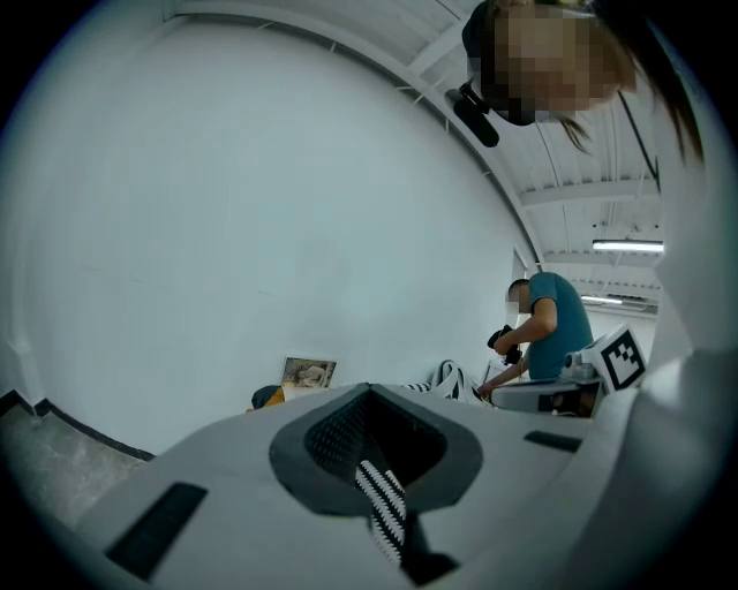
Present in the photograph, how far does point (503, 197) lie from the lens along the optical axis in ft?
5.69

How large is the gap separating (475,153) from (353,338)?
2142mm

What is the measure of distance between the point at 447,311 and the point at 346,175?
3.462ft

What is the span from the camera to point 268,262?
60.9 cm

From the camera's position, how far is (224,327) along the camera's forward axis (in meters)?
0.54

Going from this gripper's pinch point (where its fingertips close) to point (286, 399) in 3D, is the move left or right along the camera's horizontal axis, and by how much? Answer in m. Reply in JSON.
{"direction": "left", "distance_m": 0.309}

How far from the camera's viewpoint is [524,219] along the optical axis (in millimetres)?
1769

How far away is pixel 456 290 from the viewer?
47.61 inches

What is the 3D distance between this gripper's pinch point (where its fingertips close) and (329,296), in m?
0.66

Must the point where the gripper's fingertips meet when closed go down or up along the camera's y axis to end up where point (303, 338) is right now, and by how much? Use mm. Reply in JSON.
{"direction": "down", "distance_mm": 121}

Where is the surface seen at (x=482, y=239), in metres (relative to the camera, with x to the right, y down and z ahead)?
(1.060, -0.539, 1.415)

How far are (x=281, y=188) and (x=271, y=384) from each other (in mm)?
818

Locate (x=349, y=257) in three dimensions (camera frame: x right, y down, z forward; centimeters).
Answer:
(-8.6, -17.9, 78.1)

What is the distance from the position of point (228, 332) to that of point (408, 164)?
1303mm

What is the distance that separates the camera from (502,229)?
1689 millimetres

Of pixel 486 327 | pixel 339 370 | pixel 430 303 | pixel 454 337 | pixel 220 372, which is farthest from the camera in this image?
pixel 486 327

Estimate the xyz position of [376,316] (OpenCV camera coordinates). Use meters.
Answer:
(0.038, 0.099, 0.869)

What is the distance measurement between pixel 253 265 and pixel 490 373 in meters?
2.31

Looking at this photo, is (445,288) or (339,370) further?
(445,288)

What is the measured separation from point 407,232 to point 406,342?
25.15 inches

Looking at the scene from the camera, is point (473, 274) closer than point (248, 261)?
No

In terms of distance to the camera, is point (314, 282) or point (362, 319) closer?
point (314, 282)

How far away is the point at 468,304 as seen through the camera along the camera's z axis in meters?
1.32

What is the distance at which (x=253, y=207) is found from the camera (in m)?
0.56

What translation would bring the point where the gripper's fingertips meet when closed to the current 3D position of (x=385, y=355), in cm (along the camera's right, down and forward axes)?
(8.3, 26.7, 80.5)

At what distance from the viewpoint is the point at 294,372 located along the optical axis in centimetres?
65.6

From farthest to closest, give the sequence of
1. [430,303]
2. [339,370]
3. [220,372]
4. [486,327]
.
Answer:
[486,327]
[430,303]
[339,370]
[220,372]
